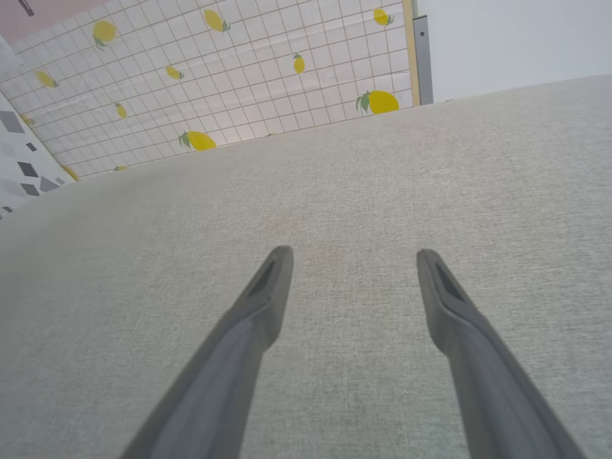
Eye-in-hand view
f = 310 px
Prompt: From the camera, how far is point (224, 55)?
Response: 86.0 cm

Prompt: How far into the scene is point (510, 273), counting from the camera?
Response: 16.5 cm

Prompt: Please tell me whether point (431, 428) or point (519, 289) is farther from the camera.
Response: point (519, 289)

Prompt: As seen in the photo, which lies farther from the camera: point (502, 296) or point (200, 188)?
Response: point (200, 188)

